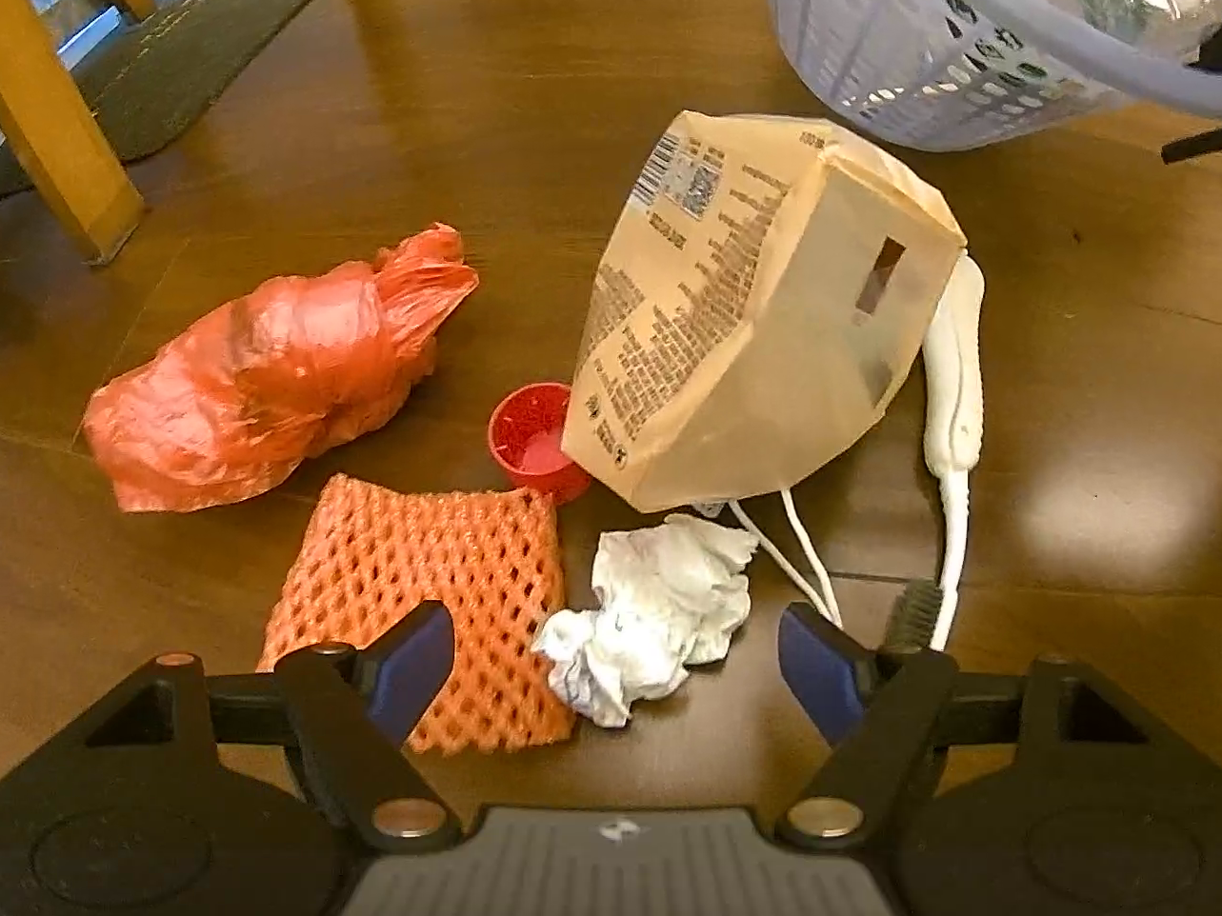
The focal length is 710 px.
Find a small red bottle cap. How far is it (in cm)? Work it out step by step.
Location: (532, 438)
Opposite edges: (521, 387), (546, 497)
Apparent size = √((546 − 521)² + (497 − 387)²) = 113 px
True size ≈ 3.9 cm
Distance from the camera = focal length × true size / apparent size = 710 × 3.9 / 113 = 24.5 cm
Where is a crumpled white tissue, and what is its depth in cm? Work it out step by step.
Location: (651, 624)
Opposite edges: (582, 715), (712, 524)
Apparent size = √((712 − 582)² + (715 − 524)²) = 231 px
True size ≈ 6.6 cm
Distance from the camera = focal length × true size / apparent size = 710 × 6.6 / 231 = 20.3 cm
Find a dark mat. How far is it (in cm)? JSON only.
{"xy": [190, 48], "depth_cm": 49.7}
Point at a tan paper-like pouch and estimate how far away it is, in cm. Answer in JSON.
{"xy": [751, 314], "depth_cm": 14.6}
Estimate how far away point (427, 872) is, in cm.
5.2
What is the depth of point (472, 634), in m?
0.202
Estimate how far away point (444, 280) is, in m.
0.237
